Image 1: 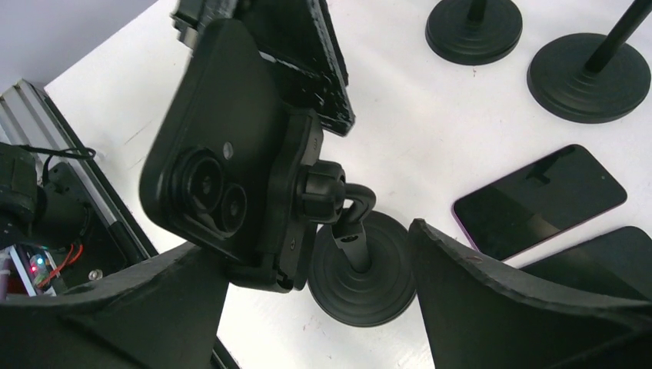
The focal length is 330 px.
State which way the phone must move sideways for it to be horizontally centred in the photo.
left
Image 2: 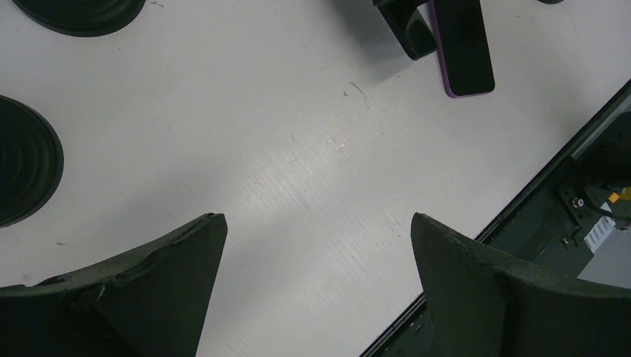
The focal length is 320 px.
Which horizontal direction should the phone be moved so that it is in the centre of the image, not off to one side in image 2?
left
